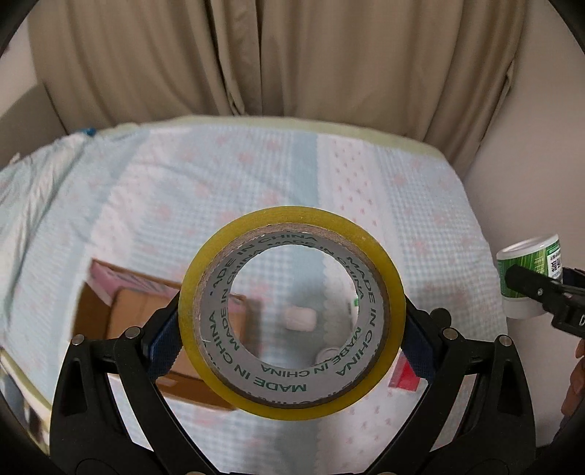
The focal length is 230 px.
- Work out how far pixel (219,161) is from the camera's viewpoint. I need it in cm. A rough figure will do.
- 57 centimeters
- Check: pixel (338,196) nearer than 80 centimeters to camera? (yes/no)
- yes
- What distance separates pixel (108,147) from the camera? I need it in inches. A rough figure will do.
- 24 inches
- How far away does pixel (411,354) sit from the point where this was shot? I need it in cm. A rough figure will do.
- 7 centimeters
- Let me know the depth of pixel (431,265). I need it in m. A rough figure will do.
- 0.43 meters
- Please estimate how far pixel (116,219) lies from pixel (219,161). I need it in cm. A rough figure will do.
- 32 centimeters
